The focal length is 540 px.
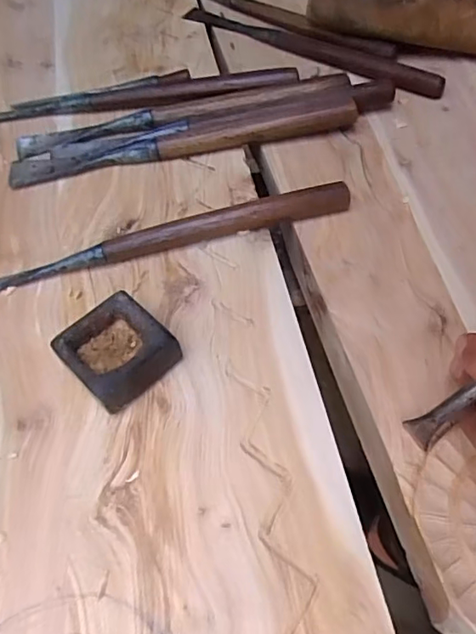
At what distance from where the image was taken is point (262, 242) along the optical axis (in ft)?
1.126

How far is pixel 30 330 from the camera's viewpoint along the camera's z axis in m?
0.330

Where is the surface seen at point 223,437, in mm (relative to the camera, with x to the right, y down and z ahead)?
(-6, 60, 282)

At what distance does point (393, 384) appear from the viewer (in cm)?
28.3

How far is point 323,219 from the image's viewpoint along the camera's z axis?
1.142ft

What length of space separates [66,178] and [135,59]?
0.503 feet

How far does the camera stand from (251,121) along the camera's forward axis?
0.384 meters

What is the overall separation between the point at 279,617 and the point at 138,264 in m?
0.207

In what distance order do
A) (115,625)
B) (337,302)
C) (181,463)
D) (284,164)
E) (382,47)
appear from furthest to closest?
(382,47)
(284,164)
(337,302)
(181,463)
(115,625)

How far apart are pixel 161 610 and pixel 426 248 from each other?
24.0cm

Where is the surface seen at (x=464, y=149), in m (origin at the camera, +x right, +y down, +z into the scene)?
(0.168, -0.125, 0.378)

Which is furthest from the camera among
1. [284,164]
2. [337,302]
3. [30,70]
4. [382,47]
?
[30,70]

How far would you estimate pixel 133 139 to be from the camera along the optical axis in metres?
0.399

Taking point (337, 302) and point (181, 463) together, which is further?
point (337, 302)

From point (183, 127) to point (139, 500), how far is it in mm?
256

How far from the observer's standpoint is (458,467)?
0.263 meters

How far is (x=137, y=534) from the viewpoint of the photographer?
263 mm

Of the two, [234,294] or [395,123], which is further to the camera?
[395,123]

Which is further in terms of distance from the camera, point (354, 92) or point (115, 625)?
point (354, 92)

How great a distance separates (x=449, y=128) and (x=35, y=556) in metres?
0.375

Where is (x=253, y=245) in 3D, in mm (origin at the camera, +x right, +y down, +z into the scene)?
(11, -46, 342)

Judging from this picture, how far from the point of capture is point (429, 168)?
37.0 centimetres

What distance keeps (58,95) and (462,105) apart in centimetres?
32.8
